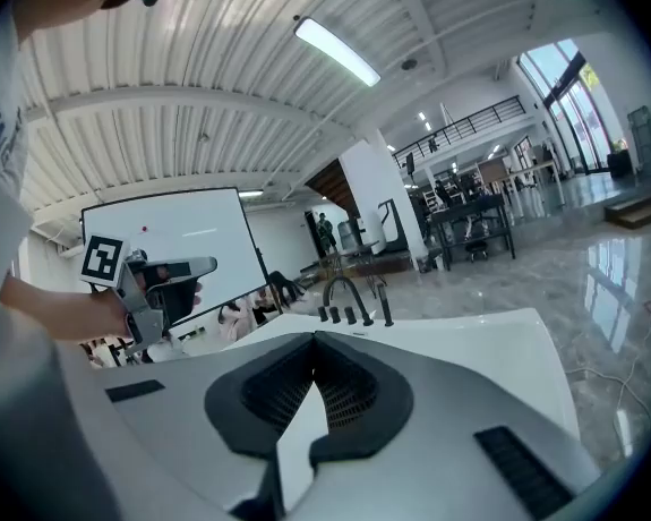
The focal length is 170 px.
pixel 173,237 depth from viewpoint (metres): 0.9
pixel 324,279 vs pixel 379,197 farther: pixel 324,279
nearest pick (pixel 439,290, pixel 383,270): pixel 439,290
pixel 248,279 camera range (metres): 1.3
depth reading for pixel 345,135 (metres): 2.7
